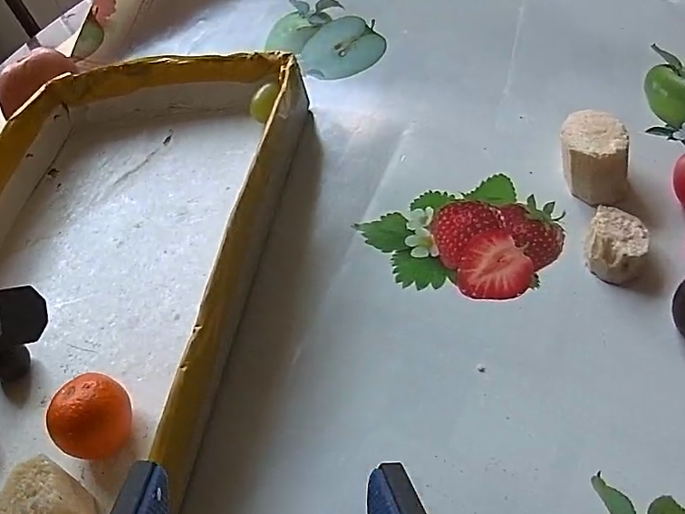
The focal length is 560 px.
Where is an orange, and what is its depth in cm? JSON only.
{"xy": [91, 413], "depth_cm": 20.5}
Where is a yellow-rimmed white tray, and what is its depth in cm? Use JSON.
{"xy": [125, 197], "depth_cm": 31.6}
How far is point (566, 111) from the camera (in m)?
0.253
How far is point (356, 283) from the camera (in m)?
0.240
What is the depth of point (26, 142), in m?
0.336
